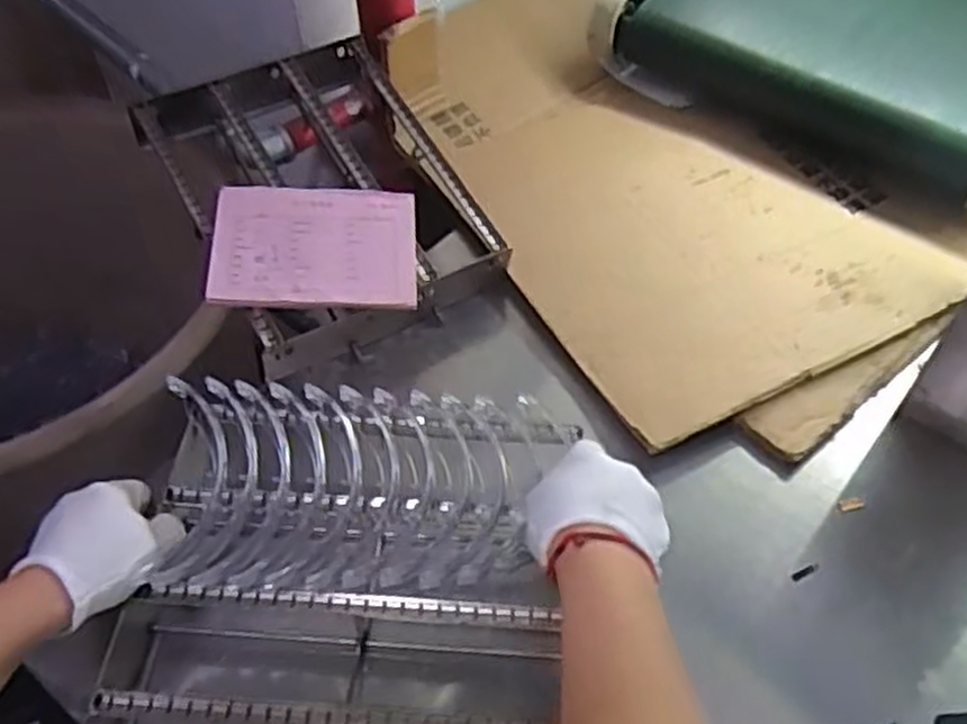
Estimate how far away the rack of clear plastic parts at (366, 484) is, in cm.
62.2
